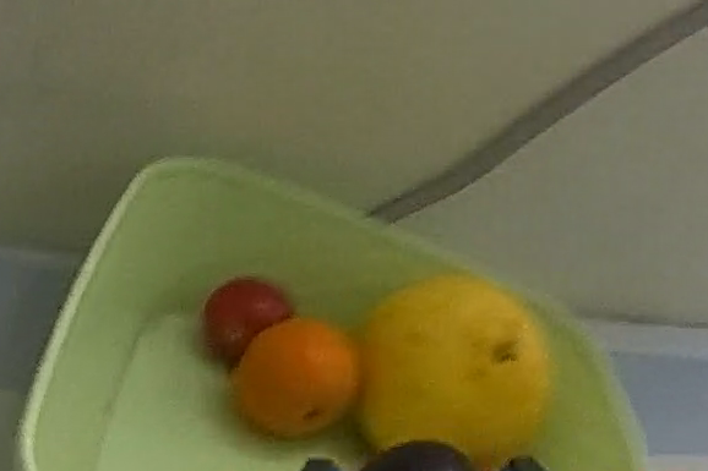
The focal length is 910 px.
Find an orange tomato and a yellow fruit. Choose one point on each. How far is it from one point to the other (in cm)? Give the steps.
Orange tomato: pixel (293, 382), depth ≈ 26.4 cm
Yellow fruit: pixel (450, 355), depth ≈ 27.5 cm
Offset in the image plane ≈ 4.7 cm
Depth offset = 27.5 − 26.4 = 1.1 cm
Total distance = √(offset in the image plane² + depth offset²) = √(4.7² + 1.1²) = 4.8 cm
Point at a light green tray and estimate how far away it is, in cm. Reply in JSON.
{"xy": [130, 415], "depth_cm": 26.2}
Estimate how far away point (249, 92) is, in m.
0.293
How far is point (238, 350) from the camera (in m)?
0.288
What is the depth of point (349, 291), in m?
0.321
